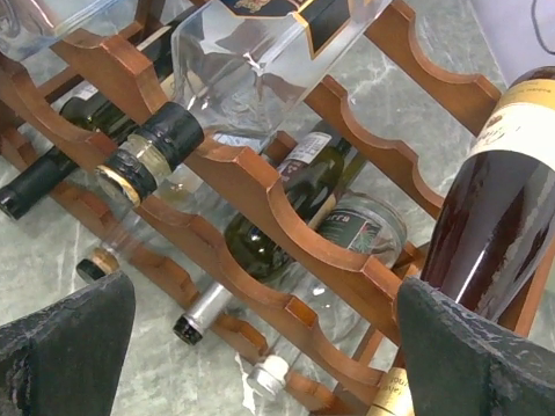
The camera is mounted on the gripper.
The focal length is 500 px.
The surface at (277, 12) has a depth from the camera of 28.1 cm.
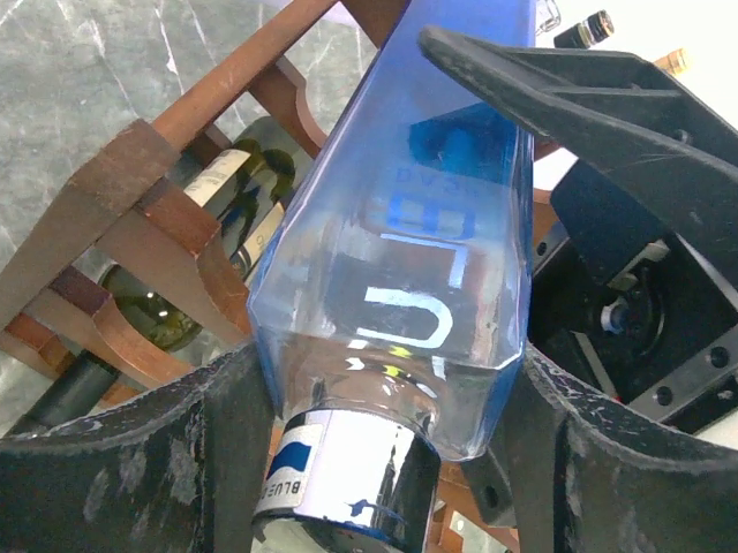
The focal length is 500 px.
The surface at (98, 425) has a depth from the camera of 8.1 cm.
